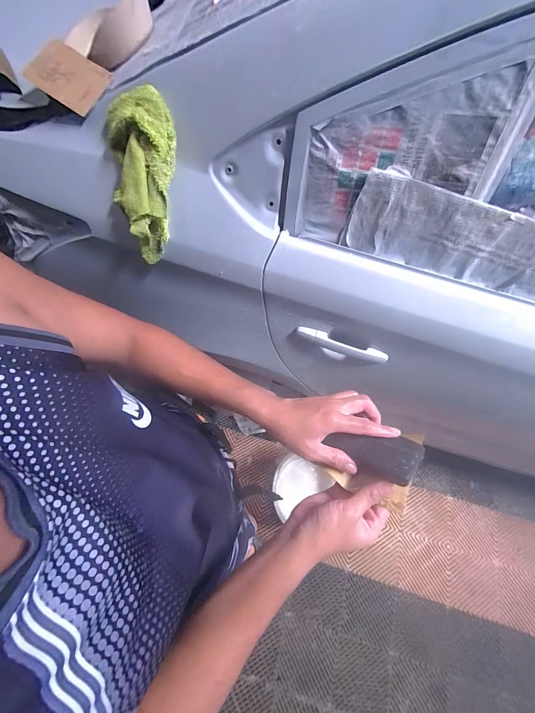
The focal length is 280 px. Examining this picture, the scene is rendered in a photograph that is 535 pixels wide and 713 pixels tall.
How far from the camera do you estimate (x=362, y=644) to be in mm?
1021

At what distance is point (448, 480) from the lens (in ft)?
4.126

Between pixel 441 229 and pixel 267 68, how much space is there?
14.15 inches

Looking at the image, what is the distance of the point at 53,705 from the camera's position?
158 mm

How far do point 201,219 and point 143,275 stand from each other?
214mm

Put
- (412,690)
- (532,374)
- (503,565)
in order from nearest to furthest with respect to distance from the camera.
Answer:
(532,374)
(412,690)
(503,565)

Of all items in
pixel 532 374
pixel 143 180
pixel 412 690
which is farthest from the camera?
pixel 412 690

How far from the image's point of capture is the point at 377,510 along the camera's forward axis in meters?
0.346

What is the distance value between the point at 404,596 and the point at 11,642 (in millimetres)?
1377

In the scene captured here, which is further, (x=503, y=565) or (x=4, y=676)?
(x=503, y=565)

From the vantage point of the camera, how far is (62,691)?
0.164 metres

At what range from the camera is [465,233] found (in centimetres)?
46.1

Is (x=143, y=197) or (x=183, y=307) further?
(x=183, y=307)

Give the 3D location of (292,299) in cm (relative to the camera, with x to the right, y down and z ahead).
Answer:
(5.3, -12.0, 59.6)

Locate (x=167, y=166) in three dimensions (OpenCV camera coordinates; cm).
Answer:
(-17.8, -33.9, 50.8)

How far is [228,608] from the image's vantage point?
31.0 cm

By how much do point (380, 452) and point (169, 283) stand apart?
1.864ft

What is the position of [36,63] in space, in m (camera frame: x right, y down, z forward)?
(-0.420, -0.533, 0.518)

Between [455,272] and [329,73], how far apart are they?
1.198 feet

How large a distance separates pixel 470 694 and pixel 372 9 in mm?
1744

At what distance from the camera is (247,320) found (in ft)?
2.241

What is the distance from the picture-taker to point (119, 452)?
268 mm

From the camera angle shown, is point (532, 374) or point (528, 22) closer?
point (528, 22)
